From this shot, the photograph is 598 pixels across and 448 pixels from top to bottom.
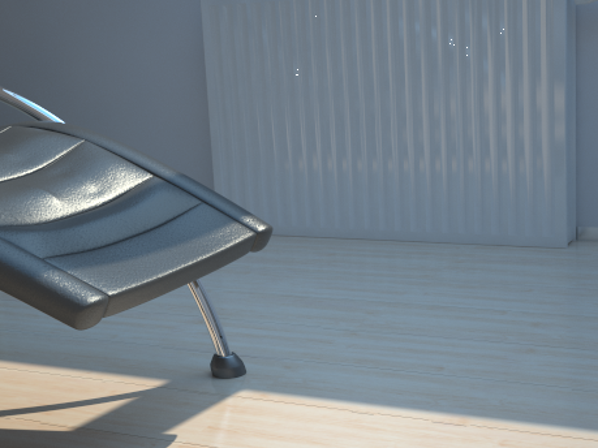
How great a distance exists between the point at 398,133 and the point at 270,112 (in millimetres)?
448

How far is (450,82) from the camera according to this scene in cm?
349

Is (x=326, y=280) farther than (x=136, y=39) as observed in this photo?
No

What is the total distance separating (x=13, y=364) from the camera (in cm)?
261

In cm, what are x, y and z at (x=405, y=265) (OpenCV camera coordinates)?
(31, 12, 335)

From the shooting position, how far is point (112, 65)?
418 centimetres

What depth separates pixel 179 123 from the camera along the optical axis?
13.5 ft

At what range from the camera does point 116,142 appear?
2385mm

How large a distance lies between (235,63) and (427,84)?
0.67 m

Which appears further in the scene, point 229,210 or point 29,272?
point 229,210

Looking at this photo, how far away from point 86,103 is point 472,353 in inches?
88.0

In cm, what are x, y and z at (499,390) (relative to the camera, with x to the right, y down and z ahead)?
(39, 33, 226)

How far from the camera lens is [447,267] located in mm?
3287

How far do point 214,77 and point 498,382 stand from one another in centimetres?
187

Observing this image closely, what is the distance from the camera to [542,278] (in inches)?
122

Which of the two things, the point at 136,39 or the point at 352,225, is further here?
the point at 136,39

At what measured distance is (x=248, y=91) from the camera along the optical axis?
3.81 m

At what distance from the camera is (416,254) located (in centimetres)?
347

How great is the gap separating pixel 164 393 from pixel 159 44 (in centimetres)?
200

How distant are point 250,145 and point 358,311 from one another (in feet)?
3.69

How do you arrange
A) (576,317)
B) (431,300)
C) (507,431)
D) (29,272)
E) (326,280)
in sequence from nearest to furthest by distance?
(29,272), (507,431), (576,317), (431,300), (326,280)

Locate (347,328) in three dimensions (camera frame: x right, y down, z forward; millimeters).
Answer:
(114, 249, 2740)

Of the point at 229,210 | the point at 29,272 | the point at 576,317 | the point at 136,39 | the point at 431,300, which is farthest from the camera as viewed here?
the point at 136,39
